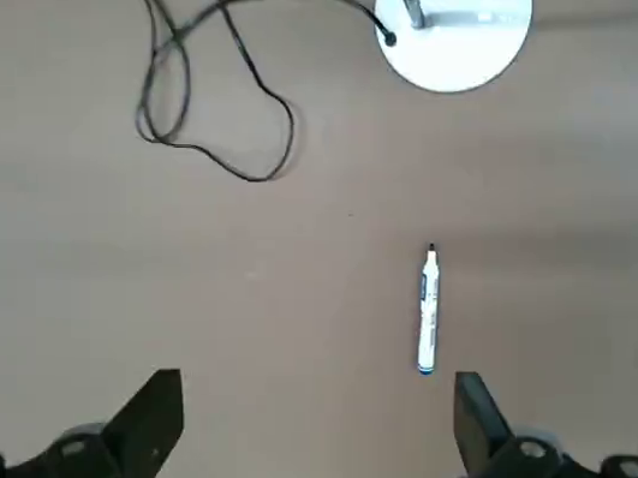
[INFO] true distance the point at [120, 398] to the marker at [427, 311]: 37 cm
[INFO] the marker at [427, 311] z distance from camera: 47 cm
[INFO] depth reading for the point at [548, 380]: 46 cm
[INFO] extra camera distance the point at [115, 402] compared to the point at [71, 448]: 46 cm
